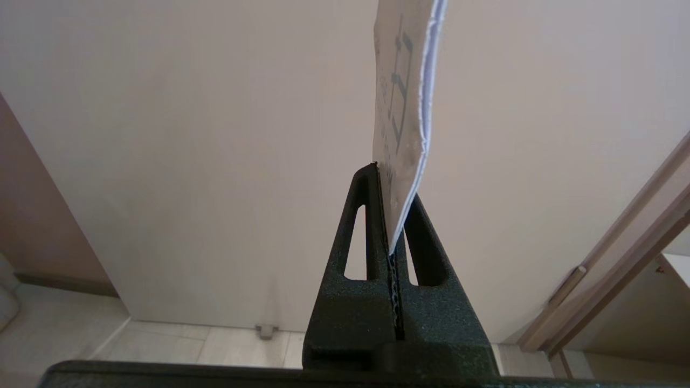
I want to know how far the small door stop at (266, 330) is from the camera. I need it in centimeters. Roughly is fine. Leave out the unit.
Answer: 79
I want to know how far the surface at (162, 341) is from the camera. I need it in centimeters. Roughly is fine. Leave out the unit.
Answer: 79
I want to know how far the surface at (545, 122) is from the camera. I need it in centimeters. Roughly is fine. Leave out the unit.
Answer: 45
I want to know how far the surface at (664, 60) is from the camera. I need it in centimeters. Roughly is fine. Leave out the unit.
Answer: 40
I want to know how far the surface at (282, 215) is from the camera. I need it in centimeters. Roughly is fine. Leave out the unit.
Answer: 58
I want to know how far the surface at (171, 95) is from the camera. I need it in centimeters. Roughly is fine. Leave out the unit.
Answer: 45
Along the viewing direction, how far away is the surface at (553, 30) in centimeters? Roughly is fine. Leave out the unit.
Answer: 38
